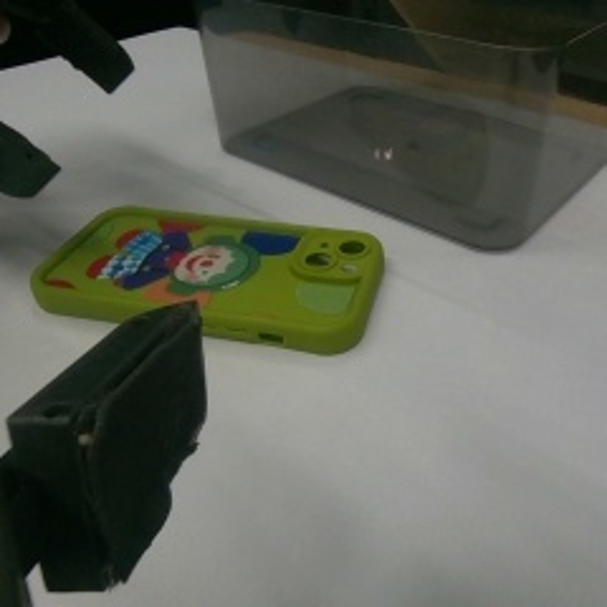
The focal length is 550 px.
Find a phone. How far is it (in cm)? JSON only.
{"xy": [279, 279], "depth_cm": 24.6}
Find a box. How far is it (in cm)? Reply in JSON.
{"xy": [398, 99], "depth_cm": 26.1}
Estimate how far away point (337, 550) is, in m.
0.164
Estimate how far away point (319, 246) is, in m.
0.262
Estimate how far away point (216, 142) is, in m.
0.385
